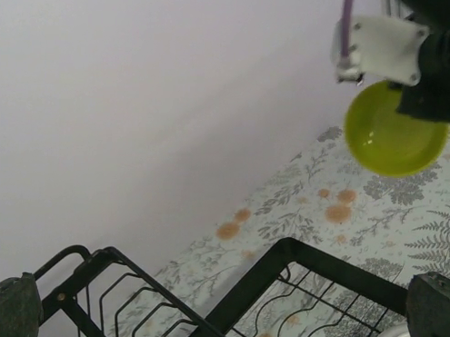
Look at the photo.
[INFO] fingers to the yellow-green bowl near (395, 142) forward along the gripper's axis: 13 inches
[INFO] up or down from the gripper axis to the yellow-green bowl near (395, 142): down
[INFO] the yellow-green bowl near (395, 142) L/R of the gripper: right
